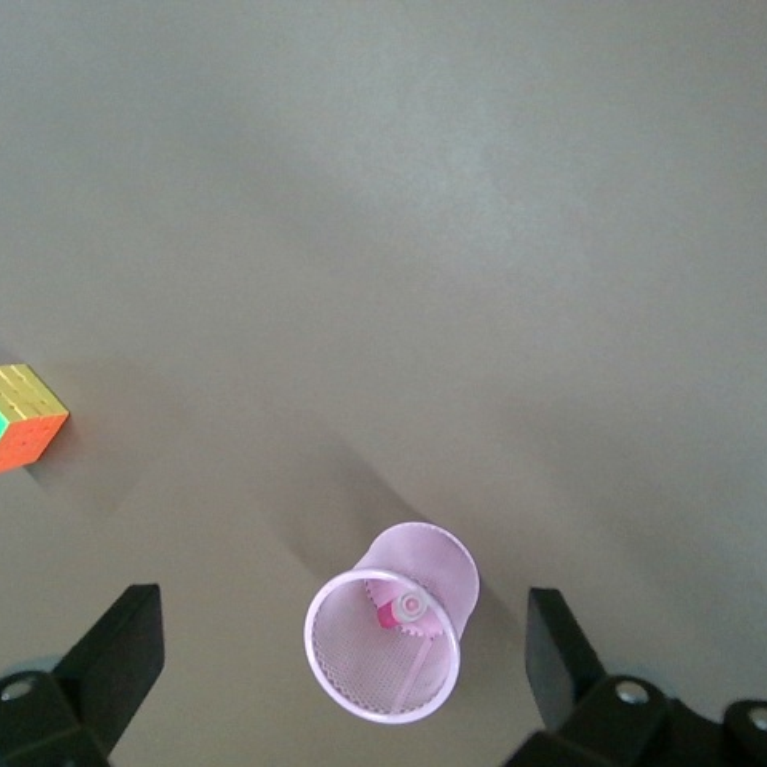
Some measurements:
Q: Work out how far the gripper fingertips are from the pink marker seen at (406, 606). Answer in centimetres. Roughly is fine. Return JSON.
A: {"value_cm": 28}
